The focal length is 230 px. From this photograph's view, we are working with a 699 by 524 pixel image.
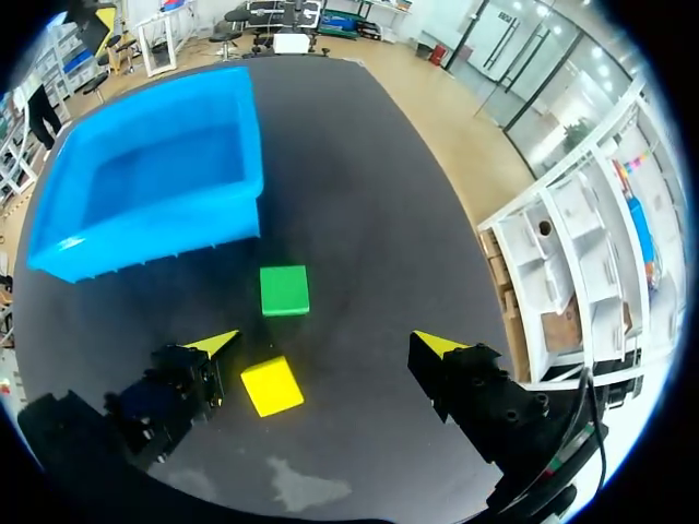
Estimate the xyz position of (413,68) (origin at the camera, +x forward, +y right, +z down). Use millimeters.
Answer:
(1932, 911, -2201)

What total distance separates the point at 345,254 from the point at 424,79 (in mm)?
2733

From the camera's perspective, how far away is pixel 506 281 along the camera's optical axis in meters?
1.075

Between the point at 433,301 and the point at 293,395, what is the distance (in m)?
0.134

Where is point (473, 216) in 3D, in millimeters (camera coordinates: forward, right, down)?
(1225, 844, -237)

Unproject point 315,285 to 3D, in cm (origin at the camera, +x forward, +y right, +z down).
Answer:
(17.1, -1.5, 2.3)

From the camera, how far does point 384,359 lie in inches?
6.26

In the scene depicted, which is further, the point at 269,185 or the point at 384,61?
the point at 384,61

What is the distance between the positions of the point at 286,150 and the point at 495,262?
1367 mm

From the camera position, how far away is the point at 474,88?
7.037 feet

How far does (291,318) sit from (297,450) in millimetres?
104

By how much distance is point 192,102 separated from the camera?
0.550 feet

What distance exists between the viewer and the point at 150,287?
0.142 m

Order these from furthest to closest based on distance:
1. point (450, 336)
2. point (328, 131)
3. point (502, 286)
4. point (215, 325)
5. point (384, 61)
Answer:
point (384, 61) > point (502, 286) > point (328, 131) > point (450, 336) > point (215, 325)

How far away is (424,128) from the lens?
1432mm

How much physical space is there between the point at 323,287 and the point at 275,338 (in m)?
0.052

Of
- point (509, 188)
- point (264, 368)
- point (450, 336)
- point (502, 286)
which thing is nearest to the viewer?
point (264, 368)

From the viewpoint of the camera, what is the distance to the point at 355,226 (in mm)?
195

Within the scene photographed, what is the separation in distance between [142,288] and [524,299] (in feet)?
4.868

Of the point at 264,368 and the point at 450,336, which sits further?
the point at 450,336

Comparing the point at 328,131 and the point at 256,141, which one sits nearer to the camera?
the point at 256,141

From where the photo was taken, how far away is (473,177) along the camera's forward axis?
135.9 centimetres

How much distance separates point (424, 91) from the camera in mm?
1702
